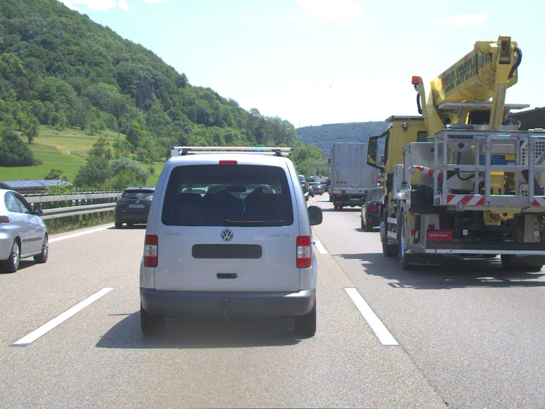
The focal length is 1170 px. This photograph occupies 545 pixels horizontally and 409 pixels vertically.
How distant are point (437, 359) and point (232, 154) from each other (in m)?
3.56

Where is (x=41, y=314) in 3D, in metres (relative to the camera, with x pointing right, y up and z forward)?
(-2.67, -1.26, 13.46)

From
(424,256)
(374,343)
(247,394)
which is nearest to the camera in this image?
(247,394)

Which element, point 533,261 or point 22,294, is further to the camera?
point 533,261

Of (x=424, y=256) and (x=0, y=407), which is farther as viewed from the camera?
(x=424, y=256)

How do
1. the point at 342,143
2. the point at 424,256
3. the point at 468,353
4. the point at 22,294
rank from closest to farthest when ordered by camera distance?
the point at 468,353, the point at 22,294, the point at 424,256, the point at 342,143

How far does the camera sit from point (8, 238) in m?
19.0

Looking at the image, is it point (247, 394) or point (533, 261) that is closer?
point (247, 394)

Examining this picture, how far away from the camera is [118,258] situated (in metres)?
23.4

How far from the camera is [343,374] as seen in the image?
9.40 m

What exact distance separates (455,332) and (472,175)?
7008 millimetres

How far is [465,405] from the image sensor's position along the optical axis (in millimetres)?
8089

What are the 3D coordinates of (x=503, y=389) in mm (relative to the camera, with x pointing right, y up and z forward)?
(1706, -1355, 8610)

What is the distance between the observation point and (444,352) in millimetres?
10394

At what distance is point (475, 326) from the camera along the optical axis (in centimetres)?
1259

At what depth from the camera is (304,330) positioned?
1135 centimetres

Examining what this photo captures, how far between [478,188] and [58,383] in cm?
1224

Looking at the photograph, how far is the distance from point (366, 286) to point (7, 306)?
5460 mm

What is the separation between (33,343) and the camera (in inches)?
437

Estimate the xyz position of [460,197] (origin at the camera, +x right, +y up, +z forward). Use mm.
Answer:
(2782, 97, 17301)

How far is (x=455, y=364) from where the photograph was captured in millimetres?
9894

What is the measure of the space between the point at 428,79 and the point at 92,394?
17.0 m

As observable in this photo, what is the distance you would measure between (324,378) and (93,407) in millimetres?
2008
